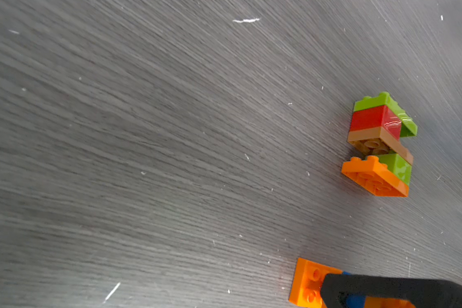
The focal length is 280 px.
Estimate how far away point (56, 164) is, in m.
0.123
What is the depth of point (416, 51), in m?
0.345
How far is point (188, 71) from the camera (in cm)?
16.1
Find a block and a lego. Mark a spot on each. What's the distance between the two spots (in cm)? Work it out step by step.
Block: pixel (367, 172), depth: about 23.3 cm
Lego: pixel (392, 160), depth: about 24.6 cm
Gap across the image: about 3.0 cm
Depth gap = 24.6 - 23.3 = 1.3 cm
Total distance = sqrt(gap across the image^2 + depth gap^2) = sqrt(3.0^2 + 1.3^2) = 3.3 cm
